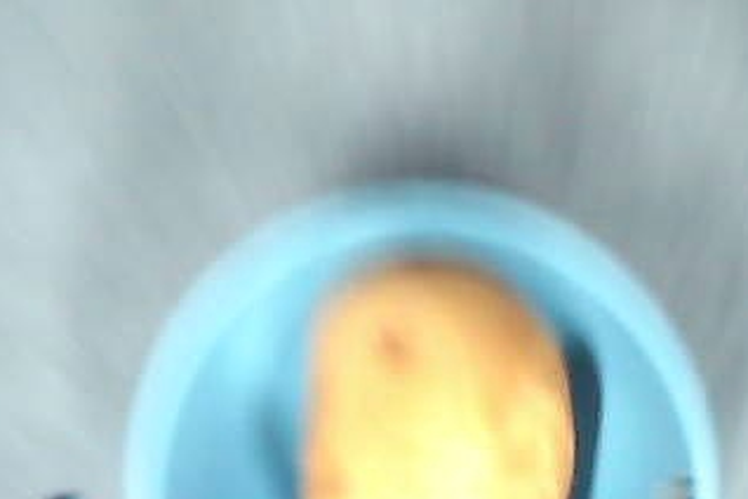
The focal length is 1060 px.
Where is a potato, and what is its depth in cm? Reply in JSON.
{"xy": [438, 464], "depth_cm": 22.0}
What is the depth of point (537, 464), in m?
0.23
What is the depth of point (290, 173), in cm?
27.9
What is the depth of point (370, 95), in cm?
27.6
